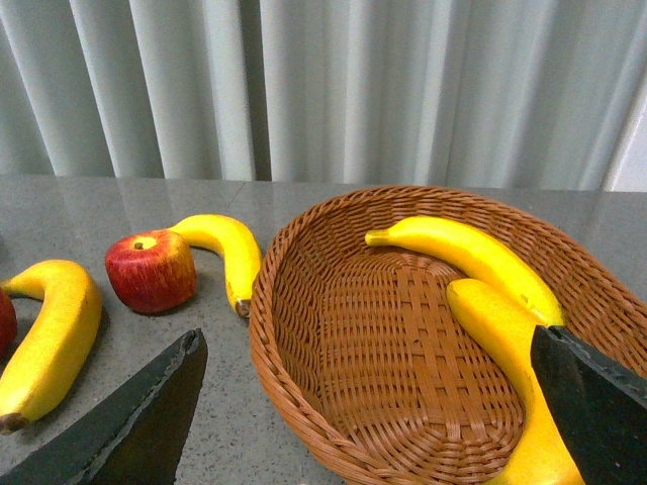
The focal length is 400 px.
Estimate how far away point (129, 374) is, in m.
0.293
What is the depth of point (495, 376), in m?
0.280
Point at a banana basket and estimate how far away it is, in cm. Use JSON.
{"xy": [385, 388], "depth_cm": 27.3}
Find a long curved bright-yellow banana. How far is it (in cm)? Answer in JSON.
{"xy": [497, 322], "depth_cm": 28.0}
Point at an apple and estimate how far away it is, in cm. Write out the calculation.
Location: (149, 265)
Edge pixels: (141, 233), (162, 310)
Span in pixels = sqrt((162 - 141)**2 + (310 - 233)**2) = 80 px
True span ~ 7.2 cm
Distance = focal length * true span / span in pixels = 400 * 7.2 / 80 = 36.0 cm
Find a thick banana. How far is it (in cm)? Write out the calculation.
Location: (457, 243)
Edge pixels: (394, 224), (554, 295)
Span in pixels = sqrt((554 - 394)**2 + (295 - 224)**2) = 175 px
True span ~ 15.9 cm
Distance = focal length * true span / span in pixels = 400 * 15.9 / 175 = 36.3 cm
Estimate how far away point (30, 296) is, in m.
0.361
